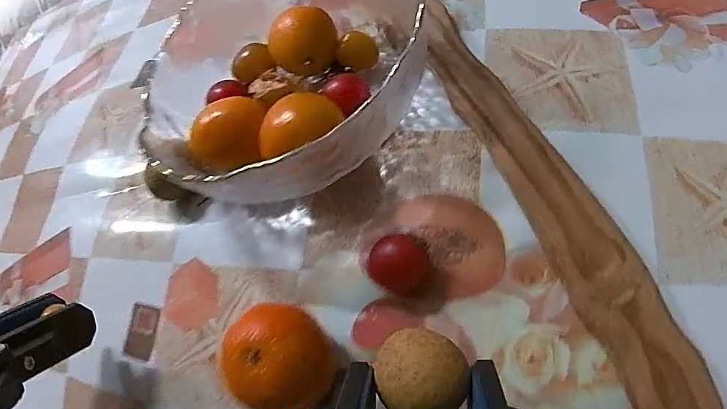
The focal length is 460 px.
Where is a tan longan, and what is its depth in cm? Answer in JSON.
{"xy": [421, 377], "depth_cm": 10.8}
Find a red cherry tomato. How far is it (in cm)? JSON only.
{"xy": [398, 262], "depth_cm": 14.8}
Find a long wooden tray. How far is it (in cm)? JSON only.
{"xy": [577, 217], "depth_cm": 14.7}
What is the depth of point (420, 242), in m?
0.151
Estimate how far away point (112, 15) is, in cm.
28.6
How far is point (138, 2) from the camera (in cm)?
28.0
